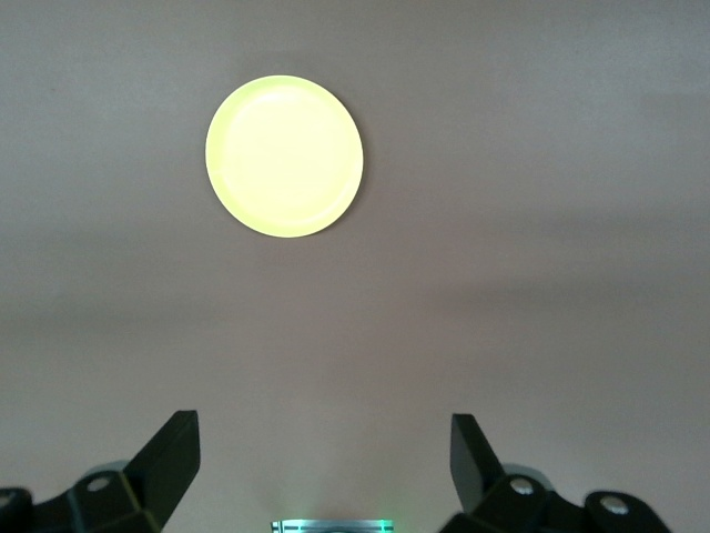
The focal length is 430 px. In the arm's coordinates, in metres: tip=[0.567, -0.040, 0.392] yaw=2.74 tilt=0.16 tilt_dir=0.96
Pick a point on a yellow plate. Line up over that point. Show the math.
Yellow plate: pixel (284, 147)
Where the gripper would land: (355, 231)
Offset right in the image ~ -0.083 m
Offset up in the image ~ 0.104 m
Image right, in the arm's axes = (cos(yaw), sin(yaw)) = (cos(2.74), sin(2.74)) = (-0.920, 0.391)
Image up, in the arm's axes = (-sin(yaw), cos(yaw)) = (-0.391, -0.920)
Move = offset right * image right + offset up * image up = -0.083 * (-0.920, 0.391) + 0.104 * (-0.391, -0.920) = (0.036, -0.128) m
Goal = tip + move = (0.567, -0.040) + (0.036, -0.128) = (0.603, -0.168) m
Length of the move = sqrt(0.036**2 + (-0.128)**2) = 0.133 m
Lined up to begin with (within 0.02 m)? 0.133 >= 0.02, so no
